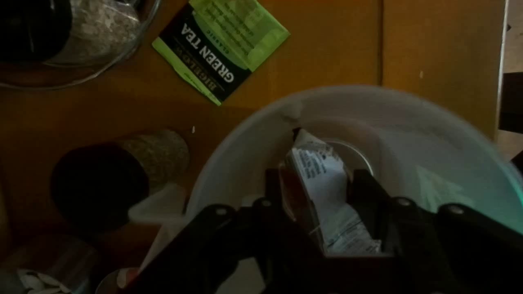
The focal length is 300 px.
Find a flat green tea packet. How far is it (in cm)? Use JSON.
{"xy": [220, 49], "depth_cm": 21.5}
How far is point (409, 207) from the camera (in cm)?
12.1
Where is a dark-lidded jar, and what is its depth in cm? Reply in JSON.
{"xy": [100, 185], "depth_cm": 14.6}
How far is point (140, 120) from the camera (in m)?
0.23
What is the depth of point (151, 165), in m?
0.16
